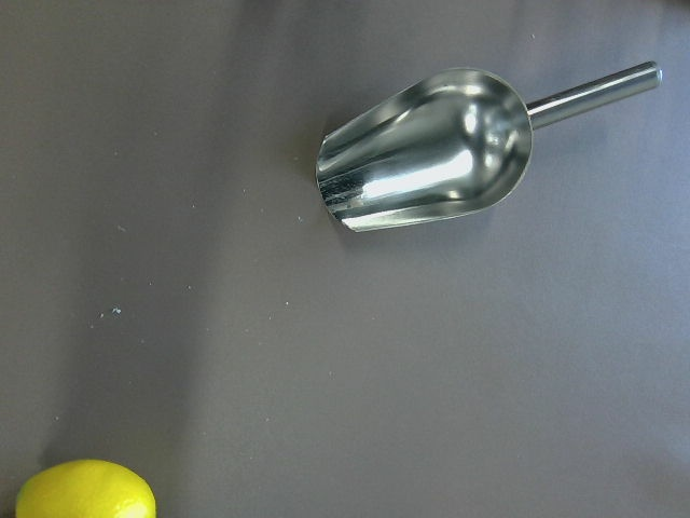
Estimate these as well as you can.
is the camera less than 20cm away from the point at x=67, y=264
No
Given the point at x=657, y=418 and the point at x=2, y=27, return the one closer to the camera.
point at x=2, y=27
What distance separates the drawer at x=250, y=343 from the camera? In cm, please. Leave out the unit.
Not visible
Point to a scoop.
x=426, y=167
